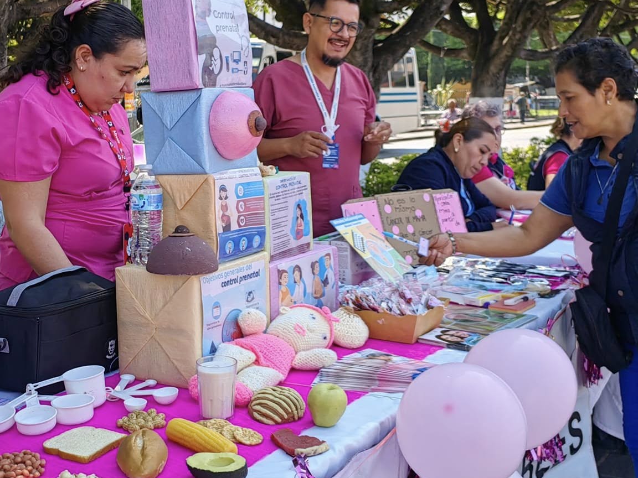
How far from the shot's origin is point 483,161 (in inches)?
158

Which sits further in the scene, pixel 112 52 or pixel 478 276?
pixel 478 276

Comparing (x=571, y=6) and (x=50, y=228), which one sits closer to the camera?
(x=50, y=228)

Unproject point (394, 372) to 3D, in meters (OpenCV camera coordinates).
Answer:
(0.22, 0.39, 2.21)

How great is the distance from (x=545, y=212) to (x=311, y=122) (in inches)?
43.5

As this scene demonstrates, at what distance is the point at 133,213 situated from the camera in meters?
2.16

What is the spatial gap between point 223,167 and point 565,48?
1.24 meters

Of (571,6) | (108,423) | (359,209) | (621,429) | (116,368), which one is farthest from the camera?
(571,6)

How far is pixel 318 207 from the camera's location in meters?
3.40

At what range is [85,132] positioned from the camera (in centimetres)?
223

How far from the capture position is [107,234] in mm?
2382

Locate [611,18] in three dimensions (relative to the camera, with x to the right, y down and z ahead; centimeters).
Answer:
(624, -476, 1635)

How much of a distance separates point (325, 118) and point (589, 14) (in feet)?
38.8

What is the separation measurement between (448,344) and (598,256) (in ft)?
1.92

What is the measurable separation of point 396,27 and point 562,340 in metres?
8.40

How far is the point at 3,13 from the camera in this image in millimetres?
5085

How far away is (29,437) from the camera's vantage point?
175 cm

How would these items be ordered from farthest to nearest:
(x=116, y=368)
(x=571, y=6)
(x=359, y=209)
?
(x=571, y=6) > (x=359, y=209) > (x=116, y=368)

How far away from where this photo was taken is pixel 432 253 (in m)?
3.15

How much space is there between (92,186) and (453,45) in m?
47.6

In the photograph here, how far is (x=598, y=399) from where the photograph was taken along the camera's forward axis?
376 centimetres

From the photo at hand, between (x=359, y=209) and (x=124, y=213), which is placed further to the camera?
(x=359, y=209)

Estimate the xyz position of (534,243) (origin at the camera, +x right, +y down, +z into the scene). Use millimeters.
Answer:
(836, 15, 2994)
